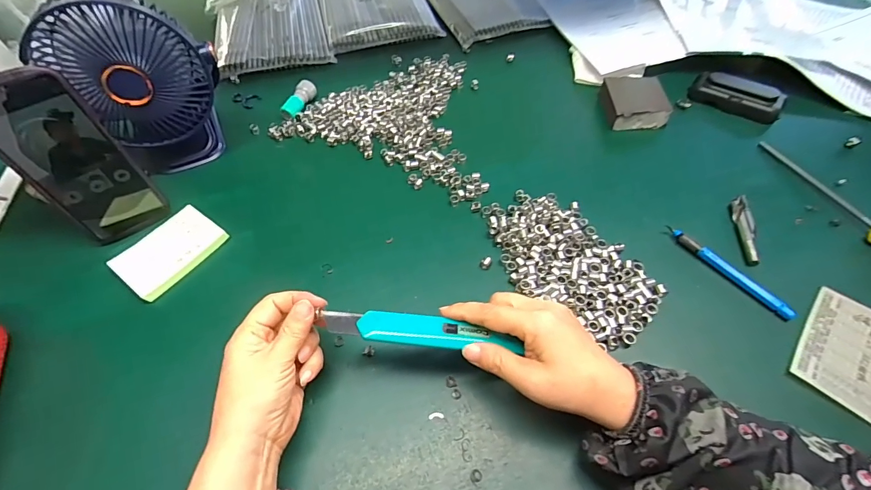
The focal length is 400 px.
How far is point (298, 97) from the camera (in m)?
0.53
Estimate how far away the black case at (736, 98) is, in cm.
49.8
